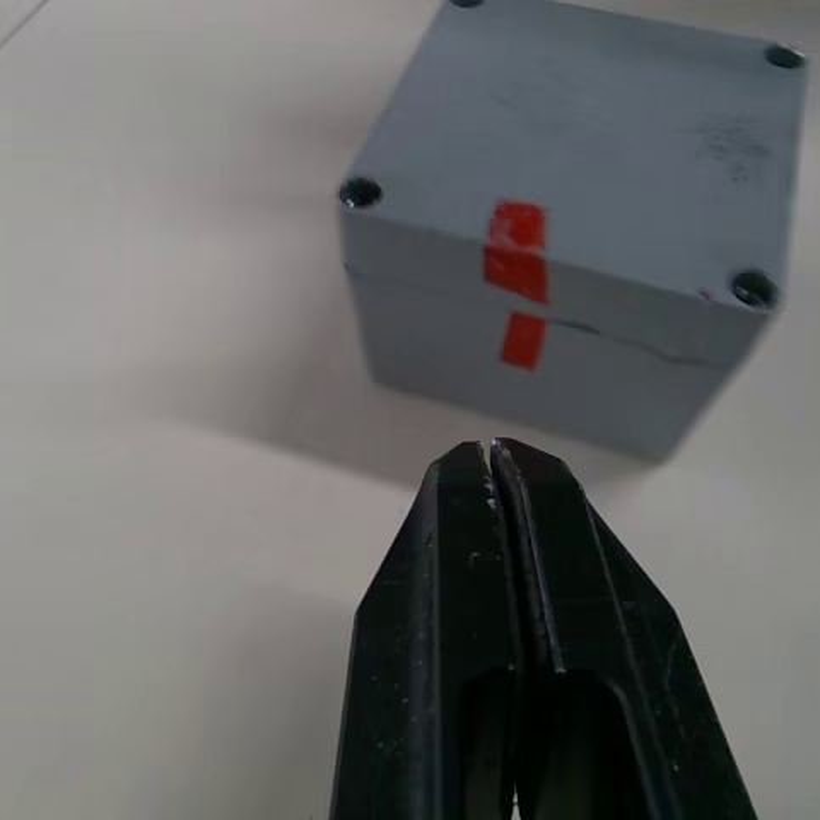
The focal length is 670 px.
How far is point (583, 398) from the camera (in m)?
0.14
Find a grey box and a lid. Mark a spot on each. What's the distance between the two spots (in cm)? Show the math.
Grey box: at (610, 368), depth ~ 12.5 cm
Lid: at (610, 154), depth ~ 11.6 cm
Offset across the image ~ 3.7 cm
Depth offset = 12.5 - 11.6 = 0.9 cm
Distance = sqrt(offset across the image**2 + depth offset**2) = sqrt(3.7**2 + 0.9**2) = 3.8 cm
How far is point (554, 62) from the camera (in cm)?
13.0
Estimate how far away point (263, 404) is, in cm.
14.6
